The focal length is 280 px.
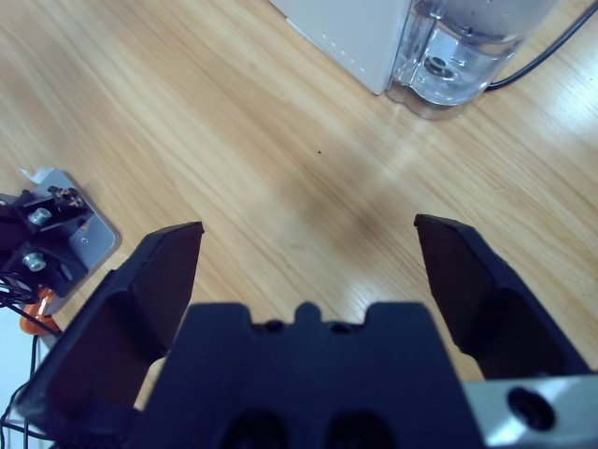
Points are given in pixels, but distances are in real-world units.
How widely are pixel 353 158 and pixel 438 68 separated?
0.302ft

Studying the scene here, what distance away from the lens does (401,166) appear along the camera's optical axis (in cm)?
25.3

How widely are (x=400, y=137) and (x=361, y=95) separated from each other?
56 mm

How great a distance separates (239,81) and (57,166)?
0.701 ft

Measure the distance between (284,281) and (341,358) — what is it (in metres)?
0.207

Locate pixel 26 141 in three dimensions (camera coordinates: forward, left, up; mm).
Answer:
(297, 311, 107)

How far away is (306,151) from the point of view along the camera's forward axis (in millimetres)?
263

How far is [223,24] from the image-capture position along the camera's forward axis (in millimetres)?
286

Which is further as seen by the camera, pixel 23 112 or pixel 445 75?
pixel 23 112

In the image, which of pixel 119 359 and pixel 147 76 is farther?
pixel 147 76

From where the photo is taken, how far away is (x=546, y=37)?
249 millimetres

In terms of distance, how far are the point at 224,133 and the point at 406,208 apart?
7.42 inches

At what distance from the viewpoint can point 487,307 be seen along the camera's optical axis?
0.075 meters

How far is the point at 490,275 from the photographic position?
0.246ft

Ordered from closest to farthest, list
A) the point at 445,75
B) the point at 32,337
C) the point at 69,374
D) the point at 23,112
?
the point at 69,374 < the point at 445,75 < the point at 32,337 < the point at 23,112

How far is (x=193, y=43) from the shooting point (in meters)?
0.287

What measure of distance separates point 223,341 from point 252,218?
0.216 m

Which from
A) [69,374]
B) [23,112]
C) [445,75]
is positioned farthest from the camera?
[23,112]

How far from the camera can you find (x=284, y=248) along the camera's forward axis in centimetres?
25.6

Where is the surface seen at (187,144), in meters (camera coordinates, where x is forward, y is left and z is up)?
(0.276, 0.119, 0.093)

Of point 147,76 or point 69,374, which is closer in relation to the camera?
point 69,374

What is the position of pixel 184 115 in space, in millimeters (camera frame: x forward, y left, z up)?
(280, 123, 123)

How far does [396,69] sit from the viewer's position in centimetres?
22.7
